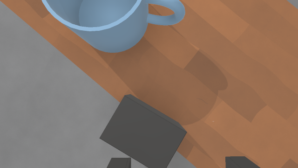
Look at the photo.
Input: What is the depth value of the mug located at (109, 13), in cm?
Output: 23.1 centimetres.
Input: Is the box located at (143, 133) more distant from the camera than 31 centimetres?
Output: Nope.
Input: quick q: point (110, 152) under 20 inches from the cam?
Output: Yep.
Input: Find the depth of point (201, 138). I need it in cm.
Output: 22.9 centimetres.
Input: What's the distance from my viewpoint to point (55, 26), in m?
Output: 0.235 metres.
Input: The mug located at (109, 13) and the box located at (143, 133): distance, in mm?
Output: 145 millimetres.
